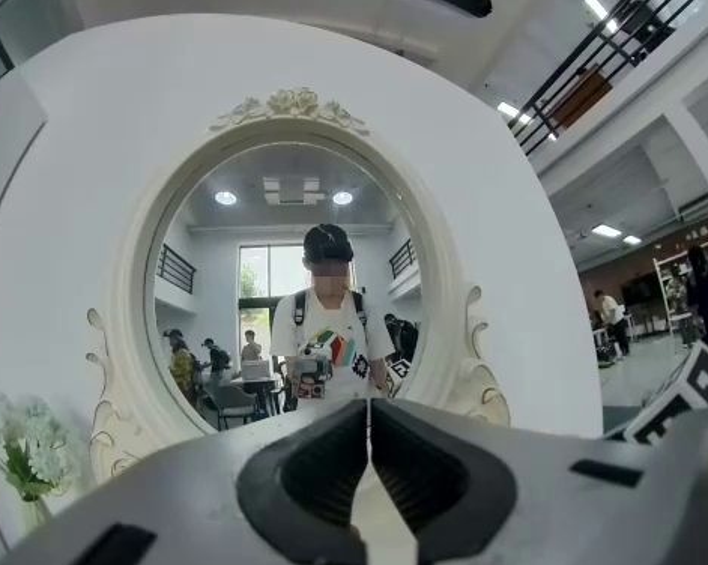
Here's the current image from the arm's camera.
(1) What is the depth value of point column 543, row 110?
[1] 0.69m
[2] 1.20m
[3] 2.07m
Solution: [3] 2.07m
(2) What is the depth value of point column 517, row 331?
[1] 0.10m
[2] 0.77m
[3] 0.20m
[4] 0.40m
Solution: [4] 0.40m
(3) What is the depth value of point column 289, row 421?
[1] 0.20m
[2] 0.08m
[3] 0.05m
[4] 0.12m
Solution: [2] 0.08m
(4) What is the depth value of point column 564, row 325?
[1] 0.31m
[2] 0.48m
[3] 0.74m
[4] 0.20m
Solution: [2] 0.48m
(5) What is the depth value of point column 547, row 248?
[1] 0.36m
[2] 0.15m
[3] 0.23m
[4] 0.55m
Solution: [4] 0.55m
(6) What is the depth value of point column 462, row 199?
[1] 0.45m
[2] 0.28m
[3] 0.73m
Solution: [1] 0.45m
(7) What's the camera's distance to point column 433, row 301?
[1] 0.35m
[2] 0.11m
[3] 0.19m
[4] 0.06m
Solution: [1] 0.35m
